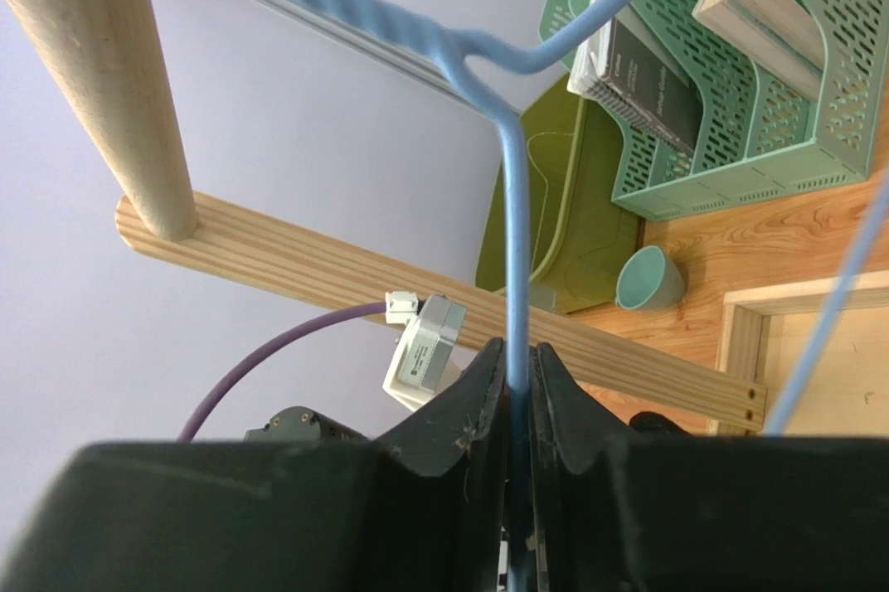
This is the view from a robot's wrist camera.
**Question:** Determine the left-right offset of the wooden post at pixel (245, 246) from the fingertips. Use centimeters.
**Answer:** left 17.4 centimeters

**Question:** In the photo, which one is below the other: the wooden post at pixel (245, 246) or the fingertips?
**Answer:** the fingertips

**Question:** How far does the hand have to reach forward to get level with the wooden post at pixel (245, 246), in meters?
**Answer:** about 0.157 meters

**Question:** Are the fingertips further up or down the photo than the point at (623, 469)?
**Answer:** up

